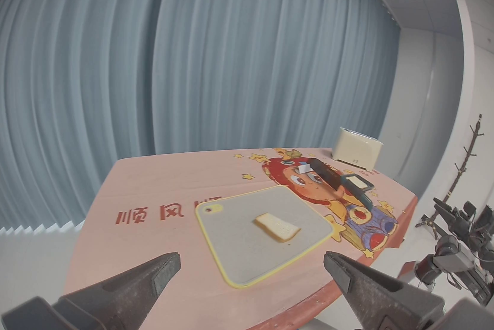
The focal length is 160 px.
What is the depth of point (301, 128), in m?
1.422
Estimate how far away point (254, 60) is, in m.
0.906
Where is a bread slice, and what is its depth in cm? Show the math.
Location: (277, 228)
Endpoints: (255, 218), (293, 236)
Size in the image = sqrt((293 - 255)^2 + (236 - 218)^2) = 42 px
Actual size ≈ 8.0 cm
Depth = focal length * actual size / size in the image = 160 * 8.0 / 42 = 30.5 cm
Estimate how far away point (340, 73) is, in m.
1.230
